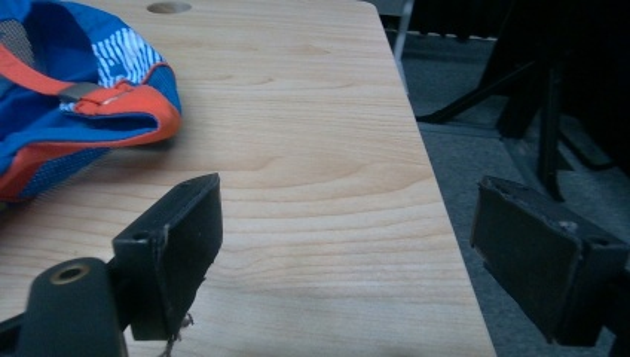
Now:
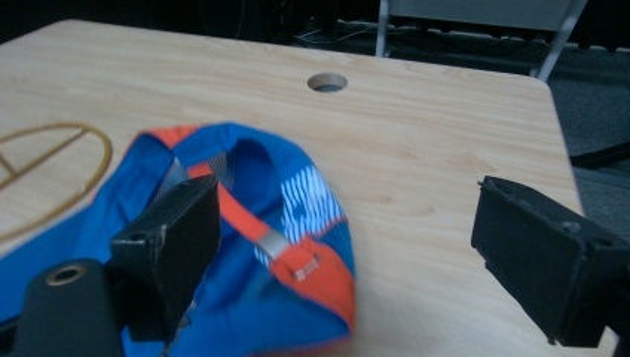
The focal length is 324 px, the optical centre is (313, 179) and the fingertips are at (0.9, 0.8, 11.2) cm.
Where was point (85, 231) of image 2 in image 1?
out of view
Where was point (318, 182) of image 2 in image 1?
[136, 37]
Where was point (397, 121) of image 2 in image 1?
[240, 29]
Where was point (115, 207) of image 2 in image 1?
out of view
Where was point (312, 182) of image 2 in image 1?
[129, 38]
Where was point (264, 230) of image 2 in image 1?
[71, 85]
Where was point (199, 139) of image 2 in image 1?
out of view
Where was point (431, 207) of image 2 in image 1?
[270, 78]
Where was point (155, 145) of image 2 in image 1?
out of view
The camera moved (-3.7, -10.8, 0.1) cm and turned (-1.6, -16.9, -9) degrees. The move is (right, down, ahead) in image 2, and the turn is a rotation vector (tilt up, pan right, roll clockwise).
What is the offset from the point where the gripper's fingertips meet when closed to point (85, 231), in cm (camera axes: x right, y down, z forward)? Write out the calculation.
In image 1: out of view, so can't triangulate
Estimated depth ≈ 20.7 cm
Right of the camera ≈ -14.8 cm
Down from the camera ≈ 3.4 cm
Offset = (right, down, depth) − fingertips = (-14.8, 3.4, 20.7) − (0.9, 0.8, 11.2) = (-15.7, 2.6, 9.5) cm
Between the fingers? no
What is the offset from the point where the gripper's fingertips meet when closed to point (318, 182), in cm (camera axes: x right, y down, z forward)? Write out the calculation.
In image 1: (136, 37)
Lens distortion: small
Corrected for the turn = (136, 37) rotated by (1.6, 16.9, 9) degrees = (266, 24)
Shift in y = 24 − 182 = -158 px
Pixels from centre = 24 − 179 = -155 px
Depth = (focal length × move down − pixels from centre × move ahead) ÷ shift = (324 × (-10.8) − (-155) × 0.1) ÷ (-158) = (-3499.2 − (-15.5)) ÷ (-158) = -3483.7 ÷ (-158) = 22.0 cm
Right of the camera = (x − centre x) × depth ÷ focal length = (318 − 313) × 22.0 ÷ 324 = 0.3 cm
Down from the camera = (y − centre y) × depth ÷ focal length = (182 − 179) × 22.0 ÷ 324 = 0.2 cm
Offset = (right, down, depth) − fingertips = (0.3, 0.2, 22.0) − (0.9, 0.8, 11.2) = (-0.6, -0.6, 10.8) cm
Between the fingers? no
